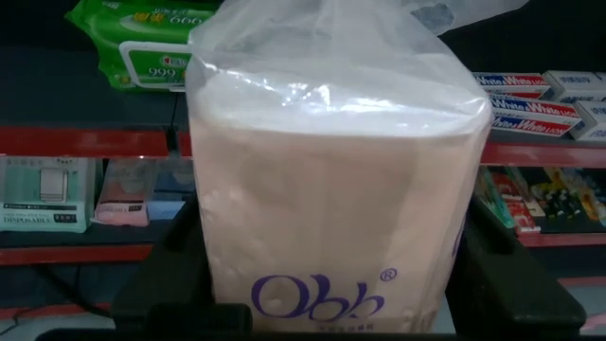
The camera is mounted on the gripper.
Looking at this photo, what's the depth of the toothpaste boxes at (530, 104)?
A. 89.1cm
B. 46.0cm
B
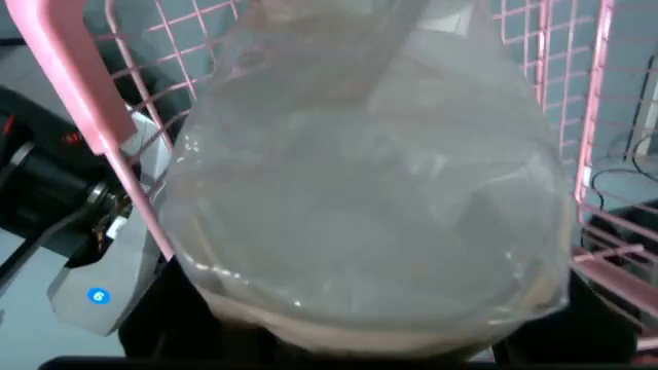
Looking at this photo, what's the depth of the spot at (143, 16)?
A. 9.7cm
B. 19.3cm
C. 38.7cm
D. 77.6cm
D
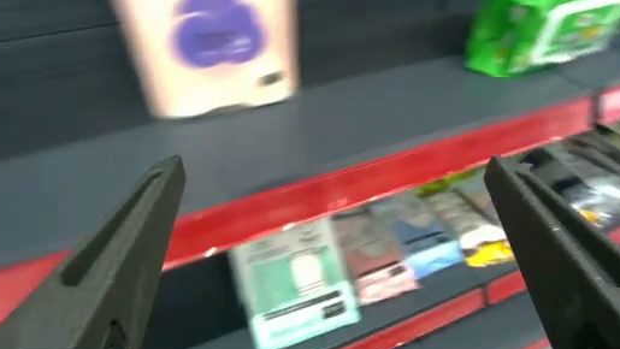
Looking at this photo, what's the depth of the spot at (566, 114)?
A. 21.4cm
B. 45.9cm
B
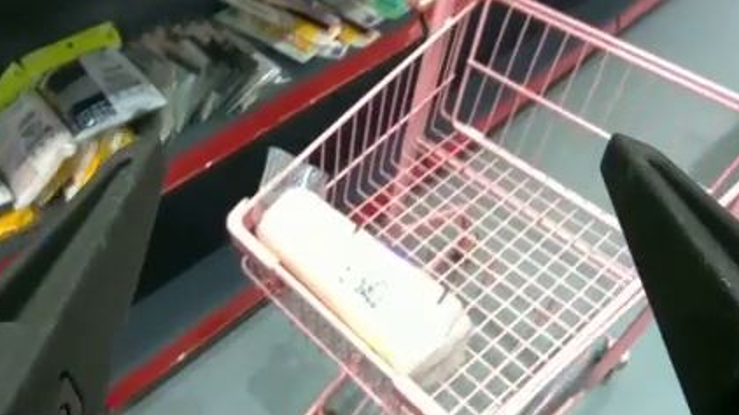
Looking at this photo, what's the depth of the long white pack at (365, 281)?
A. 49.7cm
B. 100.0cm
A
